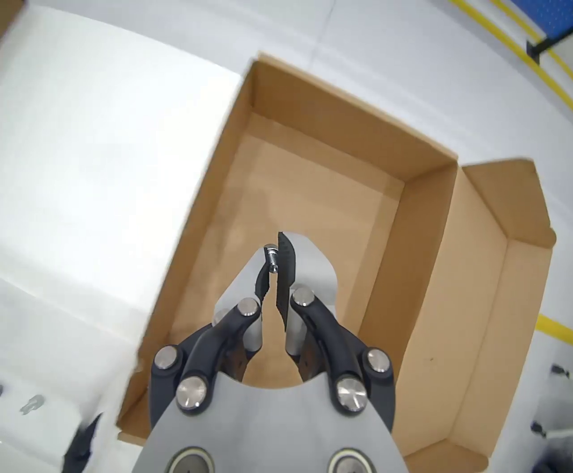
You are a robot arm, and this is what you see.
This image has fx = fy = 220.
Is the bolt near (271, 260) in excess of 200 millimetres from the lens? Nope.
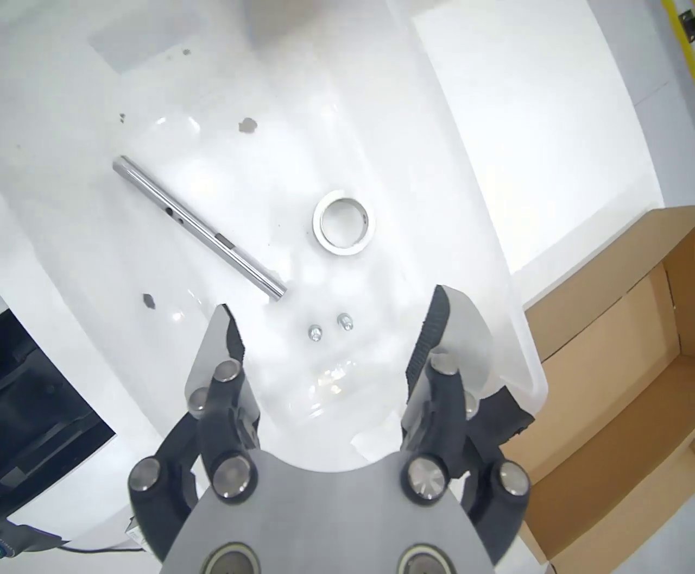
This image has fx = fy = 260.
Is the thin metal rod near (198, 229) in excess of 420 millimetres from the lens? Nope.
